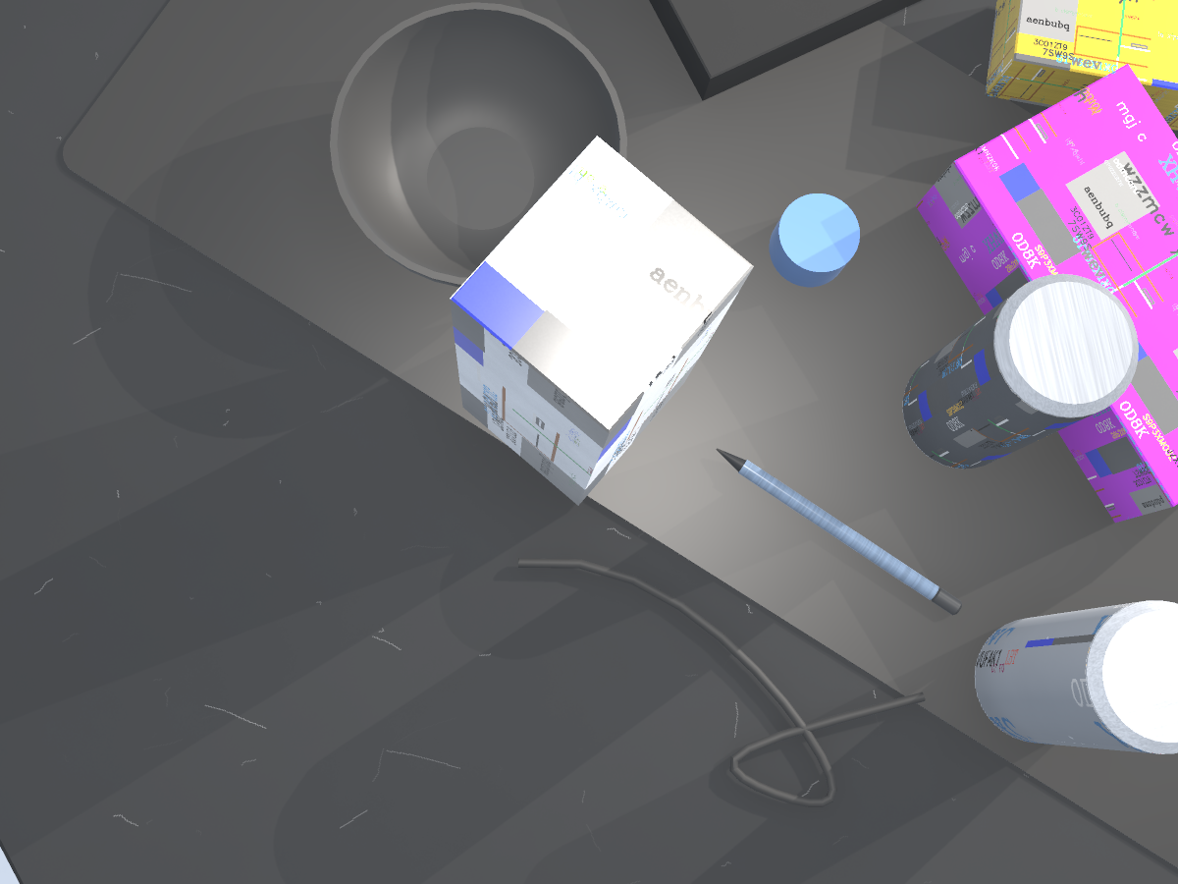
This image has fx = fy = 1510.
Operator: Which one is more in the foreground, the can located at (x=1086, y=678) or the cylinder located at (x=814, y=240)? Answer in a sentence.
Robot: Of the can located at (x=1086, y=678) and the cylinder located at (x=814, y=240), nearest the camera position is the can.
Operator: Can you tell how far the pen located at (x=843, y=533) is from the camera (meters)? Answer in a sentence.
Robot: From where the picture was taken, the pen located at (x=843, y=533) is about 0.65 m away.
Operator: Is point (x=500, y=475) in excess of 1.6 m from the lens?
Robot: Nope.
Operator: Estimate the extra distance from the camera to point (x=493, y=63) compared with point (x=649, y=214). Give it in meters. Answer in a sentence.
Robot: In this image, point (x=493, y=63) is behind point (x=649, y=214) by roughly 0.18 m.
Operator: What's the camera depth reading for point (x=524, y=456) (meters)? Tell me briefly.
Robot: Point (x=524, y=456) sits 0.65 m from the camera.
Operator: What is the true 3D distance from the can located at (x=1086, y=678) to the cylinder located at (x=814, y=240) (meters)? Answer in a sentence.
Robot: The distance of the can located at (x=1086, y=678) from the cylinder located at (x=814, y=240) is about 0.23 m.
